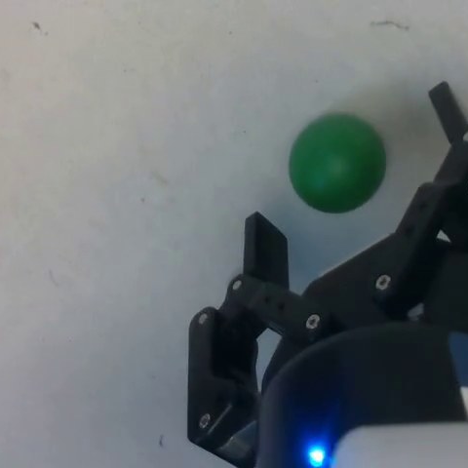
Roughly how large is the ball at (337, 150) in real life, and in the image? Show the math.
True size ≈ 4.4 cm
Opposite edges: (337, 113), (337, 213)
Size in the image = 213 − 113 = 100 px
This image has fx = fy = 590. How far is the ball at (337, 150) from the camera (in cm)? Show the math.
Distance = focal length × true size / size in the image = 590 × 4.4 / 100 = 26.0 cm
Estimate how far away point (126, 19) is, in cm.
25.1
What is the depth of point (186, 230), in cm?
32.3
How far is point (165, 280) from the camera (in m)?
0.35
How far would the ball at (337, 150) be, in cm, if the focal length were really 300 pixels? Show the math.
Distance = focal length × true size / size in the image = 300 × 4.4 / 100 = 13.2 cm
